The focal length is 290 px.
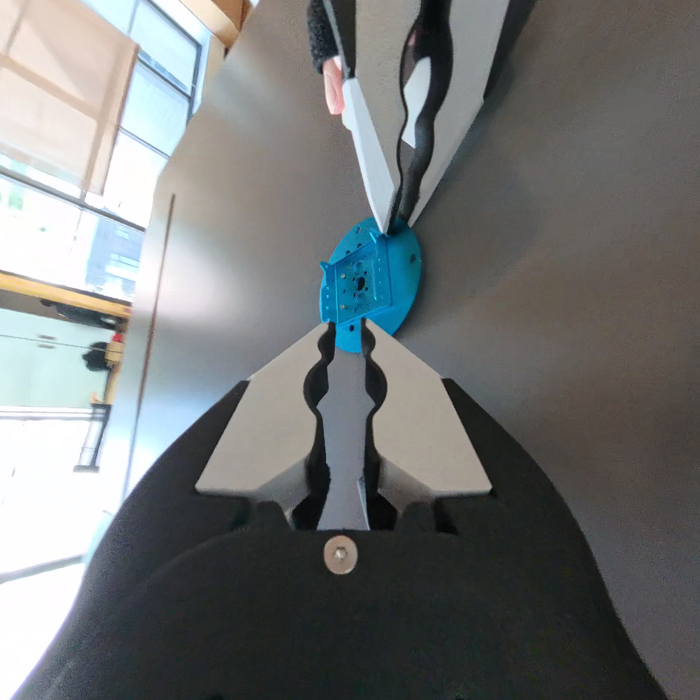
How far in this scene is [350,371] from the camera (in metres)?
0.17

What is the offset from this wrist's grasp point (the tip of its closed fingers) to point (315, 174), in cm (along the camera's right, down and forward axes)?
(-2.8, -12.7, 8.5)

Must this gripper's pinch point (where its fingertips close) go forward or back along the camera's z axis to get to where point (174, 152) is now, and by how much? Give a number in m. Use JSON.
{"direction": "forward", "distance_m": 0.468}

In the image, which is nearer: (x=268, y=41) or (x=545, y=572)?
(x=545, y=572)

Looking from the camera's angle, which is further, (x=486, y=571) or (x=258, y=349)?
(x=258, y=349)

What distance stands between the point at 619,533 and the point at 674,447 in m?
0.03

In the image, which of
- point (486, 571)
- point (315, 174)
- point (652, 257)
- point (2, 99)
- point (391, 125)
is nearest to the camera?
point (486, 571)

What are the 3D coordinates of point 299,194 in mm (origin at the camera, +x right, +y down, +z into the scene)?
(-43, -132, 249)

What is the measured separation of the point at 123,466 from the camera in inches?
17.10

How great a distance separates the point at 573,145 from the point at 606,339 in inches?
3.13

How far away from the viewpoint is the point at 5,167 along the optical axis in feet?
8.81

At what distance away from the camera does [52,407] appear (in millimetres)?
2569

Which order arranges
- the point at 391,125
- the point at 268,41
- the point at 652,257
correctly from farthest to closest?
the point at 268,41 > the point at 391,125 > the point at 652,257

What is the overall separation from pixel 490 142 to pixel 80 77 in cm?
508.5

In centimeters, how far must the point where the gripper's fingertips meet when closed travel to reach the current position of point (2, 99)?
459.5

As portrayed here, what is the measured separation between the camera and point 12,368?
8.124 feet

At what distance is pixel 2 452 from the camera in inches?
92.38

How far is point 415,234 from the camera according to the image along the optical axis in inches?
6.29

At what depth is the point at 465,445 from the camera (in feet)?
0.24

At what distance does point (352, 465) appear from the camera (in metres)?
0.16

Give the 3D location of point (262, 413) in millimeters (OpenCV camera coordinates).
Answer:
(-25, 18, 83)

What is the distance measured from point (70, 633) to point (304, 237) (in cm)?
22.9

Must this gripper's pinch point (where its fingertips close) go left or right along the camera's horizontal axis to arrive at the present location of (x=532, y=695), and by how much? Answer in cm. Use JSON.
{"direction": "right", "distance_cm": 2.4}

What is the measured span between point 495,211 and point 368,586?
5.73 inches

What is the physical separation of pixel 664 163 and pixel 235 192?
36.8 cm

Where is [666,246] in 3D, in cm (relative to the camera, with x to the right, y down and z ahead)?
(10.0, -3.3, 9.3)

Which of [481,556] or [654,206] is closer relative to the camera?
[481,556]
